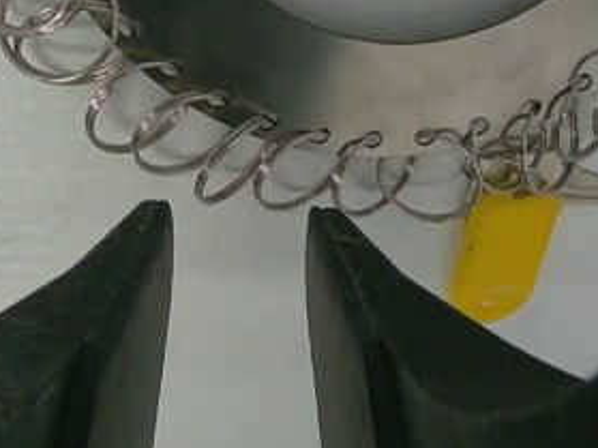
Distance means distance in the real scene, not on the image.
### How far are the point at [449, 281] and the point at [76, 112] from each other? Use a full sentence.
Taking depth into account, the point at [449, 281] and the point at [76, 112] are 10.5 centimetres apart.

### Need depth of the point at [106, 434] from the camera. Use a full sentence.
From the viewpoint of this photo, the point at [106, 434] is 8.5 centimetres away.

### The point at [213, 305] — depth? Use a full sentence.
The point at [213, 305] appears at a camera distance of 21.1 centimetres.

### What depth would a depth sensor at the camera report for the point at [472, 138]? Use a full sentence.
Seen from the camera, the point at [472, 138] lies at a depth of 18.5 centimetres.

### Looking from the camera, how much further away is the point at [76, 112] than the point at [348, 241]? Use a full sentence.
The additional distance from the camera to the point at [76, 112], beyond the point at [348, 241], is 4.6 centimetres.

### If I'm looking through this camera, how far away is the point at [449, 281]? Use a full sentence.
The point at [449, 281] has a depth from the camera of 22.1 centimetres.

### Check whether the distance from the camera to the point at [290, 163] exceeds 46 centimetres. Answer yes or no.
No.

